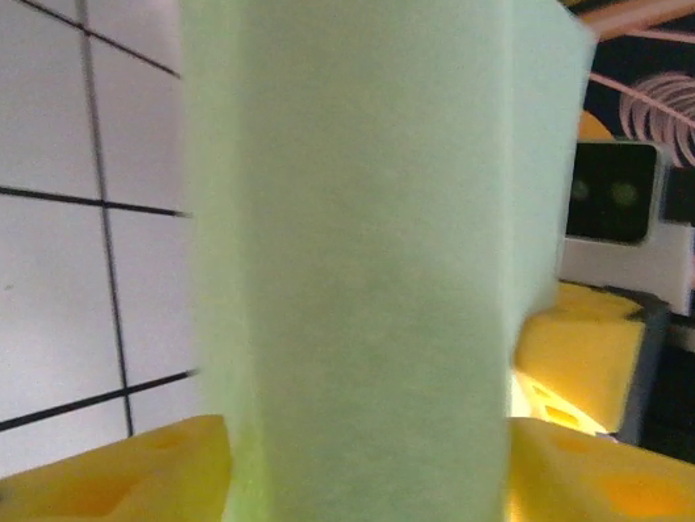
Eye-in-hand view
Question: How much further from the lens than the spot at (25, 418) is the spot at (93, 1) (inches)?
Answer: Around 3.0 inches

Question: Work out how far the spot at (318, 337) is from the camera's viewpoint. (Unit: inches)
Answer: Around 3.2 inches

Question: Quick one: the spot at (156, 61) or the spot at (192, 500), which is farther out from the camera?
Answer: The spot at (156, 61)

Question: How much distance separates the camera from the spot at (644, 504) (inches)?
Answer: Around 2.8 inches

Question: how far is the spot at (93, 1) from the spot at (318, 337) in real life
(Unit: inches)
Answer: Around 12.0 inches

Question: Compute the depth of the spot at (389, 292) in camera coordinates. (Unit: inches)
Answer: Around 3.2 inches

